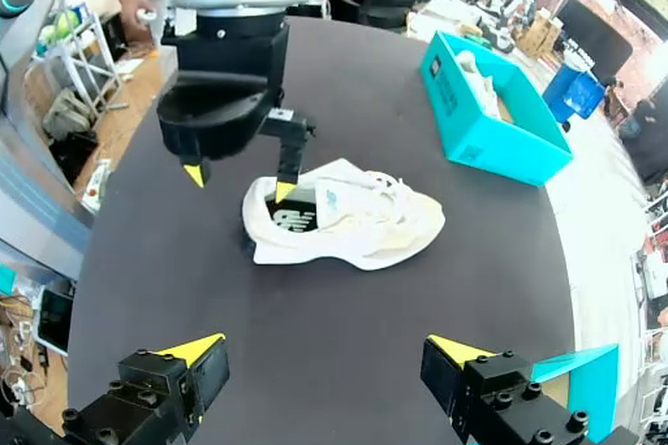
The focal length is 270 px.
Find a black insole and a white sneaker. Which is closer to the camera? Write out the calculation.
Black insole: at (296, 216), depth ≈ 36.1 cm
White sneaker: at (350, 214), depth ≈ 31.4 cm
Depths: 31.4 < 36.1
Answer: white sneaker
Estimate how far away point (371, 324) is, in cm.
36.3
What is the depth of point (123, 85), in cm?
148.9
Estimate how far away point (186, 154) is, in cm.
14.5
